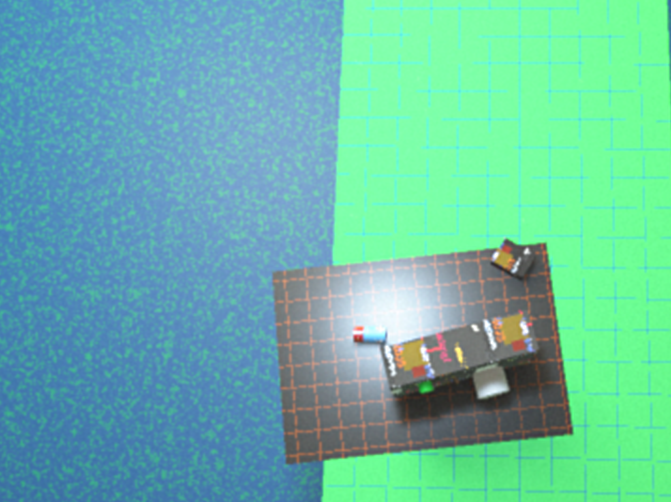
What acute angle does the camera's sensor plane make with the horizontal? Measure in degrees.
17

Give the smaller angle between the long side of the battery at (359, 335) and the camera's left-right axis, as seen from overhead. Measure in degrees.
3

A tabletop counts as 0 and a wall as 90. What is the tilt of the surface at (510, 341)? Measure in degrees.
0

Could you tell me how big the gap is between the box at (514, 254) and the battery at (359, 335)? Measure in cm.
19.4

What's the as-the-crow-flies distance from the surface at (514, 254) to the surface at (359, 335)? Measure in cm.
27.2

